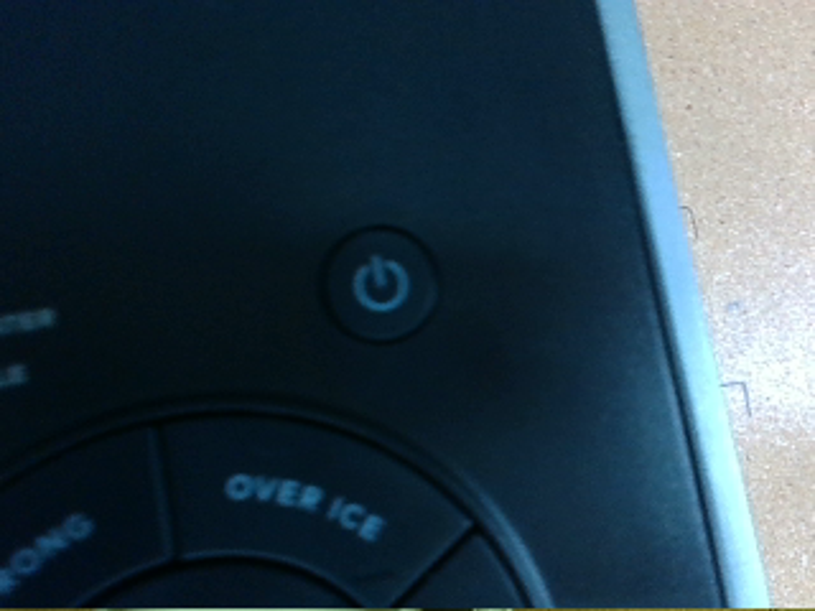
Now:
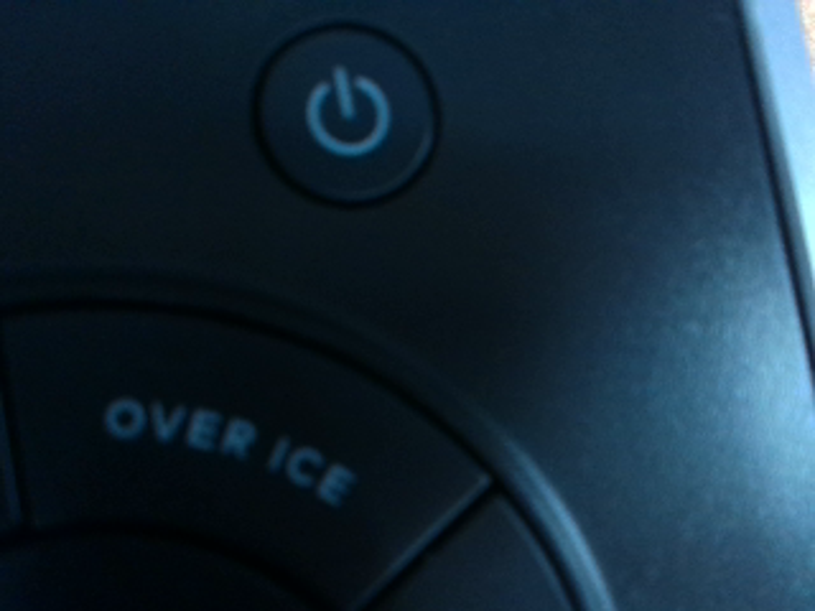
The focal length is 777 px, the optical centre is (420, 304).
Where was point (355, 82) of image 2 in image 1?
[385, 264]
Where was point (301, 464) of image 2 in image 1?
[350, 514]
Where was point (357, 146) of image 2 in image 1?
[386, 304]
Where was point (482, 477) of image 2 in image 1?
[466, 521]
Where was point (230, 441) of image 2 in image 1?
[305, 500]
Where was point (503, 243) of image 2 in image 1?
[481, 366]
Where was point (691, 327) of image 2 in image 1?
[606, 420]
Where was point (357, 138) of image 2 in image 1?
[386, 299]
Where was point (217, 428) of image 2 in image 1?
[297, 492]
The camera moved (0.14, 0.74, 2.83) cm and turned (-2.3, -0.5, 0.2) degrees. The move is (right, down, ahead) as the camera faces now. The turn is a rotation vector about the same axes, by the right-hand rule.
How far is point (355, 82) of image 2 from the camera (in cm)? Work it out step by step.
Match in image 1: (385, 264)
Lens distortion: small
Corrected for the turn = (385, 264) rotated by (2.3, 0.5, -0.2) degrees = (392, 233)
Shift in y = 233 − 82 = 151 px
Pixels from centre = 233 − 304 = -71 px
Depth = (focal length × move down − pixels from centre × move ahead) ÷ shift = (777 × 0.74 − (-71) × 2.83) ÷ 151 = (574.98 − (-200.93)) ÷ 151 = 775.91 ÷ 151 = 5.1 cm
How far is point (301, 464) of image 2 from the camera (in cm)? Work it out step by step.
Match in image 1: (350, 514)
Lens distortion: small
Corrected for the turn = (350, 514) rotated by (2.3, 0.5, -0.2) degrees = (358, 481)
Shift in x = 358 − 301 = 57 px
Pixels from centre = 358 − 420 = -62 px
Depth = (focal length × move right − pixels from centre × move ahead) ÷ shift = (777 × 0.14 − (-62) × 2.83) ÷ 57 = (108.78 − (-175.46)) ÷ 57 = 284.24 ÷ 57 = 5.0 cm
